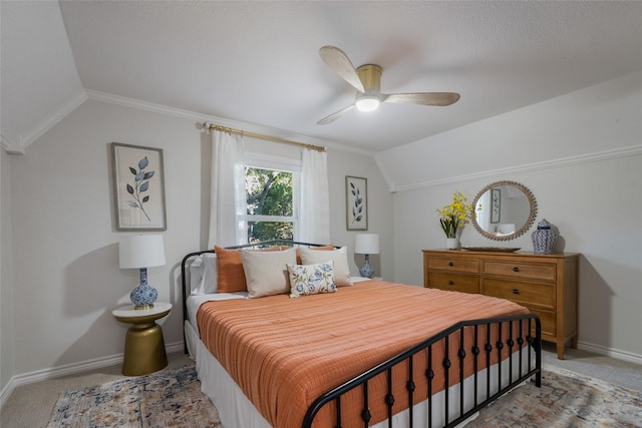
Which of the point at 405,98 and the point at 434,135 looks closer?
the point at 405,98

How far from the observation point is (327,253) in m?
3.08

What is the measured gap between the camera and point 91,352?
103 inches

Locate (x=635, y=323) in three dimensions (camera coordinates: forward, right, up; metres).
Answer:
(2.72, 2.87, -1.00)

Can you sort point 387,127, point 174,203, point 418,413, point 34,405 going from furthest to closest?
1. point 387,127
2. point 174,203
3. point 34,405
4. point 418,413

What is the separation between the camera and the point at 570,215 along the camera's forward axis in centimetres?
314

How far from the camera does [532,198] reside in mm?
3408

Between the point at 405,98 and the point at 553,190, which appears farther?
the point at 553,190

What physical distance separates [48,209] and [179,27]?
6.28 feet

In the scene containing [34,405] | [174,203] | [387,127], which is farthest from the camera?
[387,127]

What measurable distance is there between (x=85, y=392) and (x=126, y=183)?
1724 millimetres

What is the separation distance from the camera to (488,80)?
2.53 meters

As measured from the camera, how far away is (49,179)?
2.52 m

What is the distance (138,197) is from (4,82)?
1.25 m

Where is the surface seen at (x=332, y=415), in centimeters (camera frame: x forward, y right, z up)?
(115, 4, -78)

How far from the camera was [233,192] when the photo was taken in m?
3.31

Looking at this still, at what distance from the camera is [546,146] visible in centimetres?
321

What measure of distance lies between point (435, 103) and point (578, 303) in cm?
259

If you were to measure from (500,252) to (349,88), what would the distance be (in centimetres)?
245

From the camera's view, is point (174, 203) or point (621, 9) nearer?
point (621, 9)

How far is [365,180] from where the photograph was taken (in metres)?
4.71

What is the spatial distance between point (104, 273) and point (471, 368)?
3.02 meters

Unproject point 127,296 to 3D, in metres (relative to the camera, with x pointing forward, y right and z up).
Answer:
(2.79, -1.81, -0.77)
